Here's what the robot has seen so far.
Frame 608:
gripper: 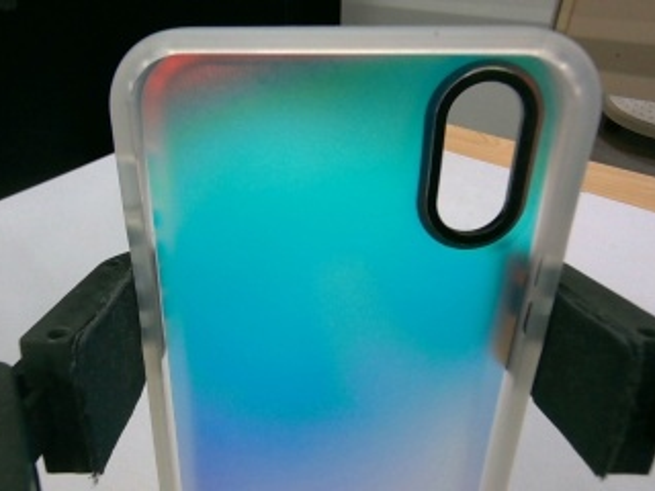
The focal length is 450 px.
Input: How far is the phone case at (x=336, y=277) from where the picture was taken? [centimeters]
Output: 7.5 cm
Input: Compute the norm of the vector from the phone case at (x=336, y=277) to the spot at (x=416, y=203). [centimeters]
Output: 1.8 cm
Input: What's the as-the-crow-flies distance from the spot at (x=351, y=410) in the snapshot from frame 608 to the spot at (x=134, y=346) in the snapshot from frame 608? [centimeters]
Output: 4.3 cm
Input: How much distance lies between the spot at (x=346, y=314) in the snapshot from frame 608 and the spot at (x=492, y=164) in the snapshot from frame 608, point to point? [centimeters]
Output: 38.1 cm
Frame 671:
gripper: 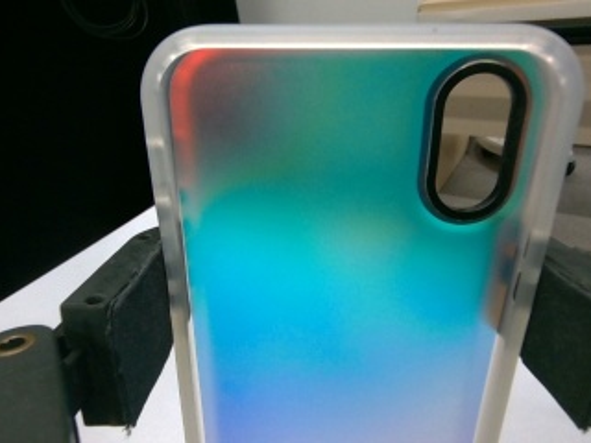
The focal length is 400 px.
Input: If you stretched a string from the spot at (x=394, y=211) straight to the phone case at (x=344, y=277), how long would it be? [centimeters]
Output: 1.7 cm
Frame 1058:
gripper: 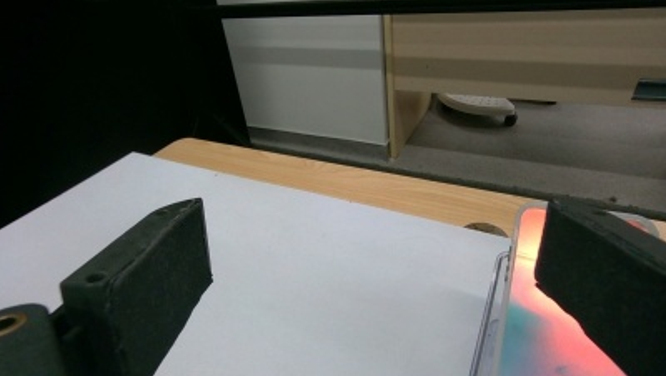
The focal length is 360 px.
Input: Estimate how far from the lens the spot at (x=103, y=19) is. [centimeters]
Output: 124.6 cm
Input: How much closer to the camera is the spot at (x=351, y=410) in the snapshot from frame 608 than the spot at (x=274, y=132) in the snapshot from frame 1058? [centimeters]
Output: 179.3 cm
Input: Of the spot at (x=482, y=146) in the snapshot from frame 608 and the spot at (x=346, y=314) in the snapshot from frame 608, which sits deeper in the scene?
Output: The spot at (x=482, y=146) in the snapshot from frame 608
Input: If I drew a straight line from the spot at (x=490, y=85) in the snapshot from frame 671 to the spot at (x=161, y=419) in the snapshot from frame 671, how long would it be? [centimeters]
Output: 131.4 cm
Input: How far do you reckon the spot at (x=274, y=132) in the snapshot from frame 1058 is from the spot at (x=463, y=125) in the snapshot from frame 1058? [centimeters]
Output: 97.2 cm
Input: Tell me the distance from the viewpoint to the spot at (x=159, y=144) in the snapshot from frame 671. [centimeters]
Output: 7.3 cm
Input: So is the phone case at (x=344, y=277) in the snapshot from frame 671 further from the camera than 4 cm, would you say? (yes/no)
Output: Yes
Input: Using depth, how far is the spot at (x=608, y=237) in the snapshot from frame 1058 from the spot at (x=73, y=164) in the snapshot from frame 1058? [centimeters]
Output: 152.0 cm
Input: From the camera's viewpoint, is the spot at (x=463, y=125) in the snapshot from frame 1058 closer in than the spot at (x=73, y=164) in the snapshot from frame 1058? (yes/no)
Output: No
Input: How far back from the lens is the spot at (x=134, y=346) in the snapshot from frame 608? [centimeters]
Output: 7.6 cm
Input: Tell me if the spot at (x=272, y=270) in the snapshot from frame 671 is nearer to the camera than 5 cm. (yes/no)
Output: No
